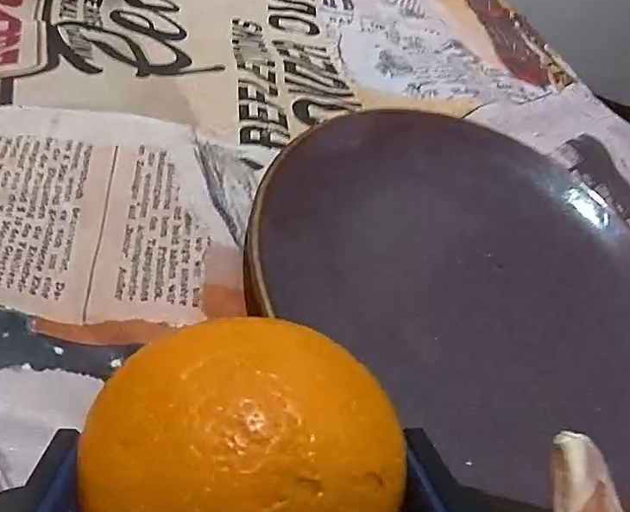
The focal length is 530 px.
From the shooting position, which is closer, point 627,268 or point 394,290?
point 394,290

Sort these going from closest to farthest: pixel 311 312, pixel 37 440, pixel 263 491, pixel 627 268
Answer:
pixel 263 491, pixel 37 440, pixel 311 312, pixel 627 268

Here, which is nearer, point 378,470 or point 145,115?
point 378,470

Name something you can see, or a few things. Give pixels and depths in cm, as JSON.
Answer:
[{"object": "big orange", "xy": [242, 472], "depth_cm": 7.3}]

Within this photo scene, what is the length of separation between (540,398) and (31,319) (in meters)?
0.169

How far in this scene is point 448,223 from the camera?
0.706ft

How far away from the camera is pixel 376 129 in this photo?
22.9 centimetres

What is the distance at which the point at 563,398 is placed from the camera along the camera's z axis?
175mm

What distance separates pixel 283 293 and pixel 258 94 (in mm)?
132

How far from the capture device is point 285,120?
0.245 m

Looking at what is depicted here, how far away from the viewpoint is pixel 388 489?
8.9 cm

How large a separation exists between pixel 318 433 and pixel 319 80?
26.4 cm

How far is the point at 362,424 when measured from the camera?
90 mm

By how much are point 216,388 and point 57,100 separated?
174 millimetres

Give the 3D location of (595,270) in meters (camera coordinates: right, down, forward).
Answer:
(0.131, 0.004, 0.223)

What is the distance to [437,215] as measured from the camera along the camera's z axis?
0.215m

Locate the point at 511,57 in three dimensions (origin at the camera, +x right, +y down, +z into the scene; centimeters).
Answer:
(18.1, -18.0, 43.6)

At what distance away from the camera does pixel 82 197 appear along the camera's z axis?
6.71 inches
